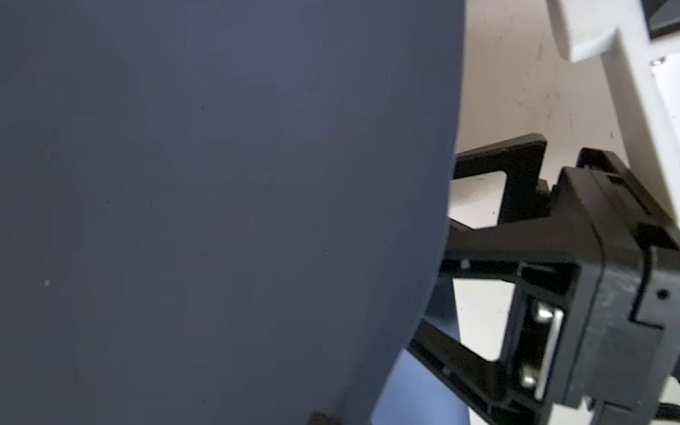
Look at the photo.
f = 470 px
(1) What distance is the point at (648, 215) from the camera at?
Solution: 142 mm.
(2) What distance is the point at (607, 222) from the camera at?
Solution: 137 mm.
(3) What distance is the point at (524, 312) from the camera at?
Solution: 143 mm.
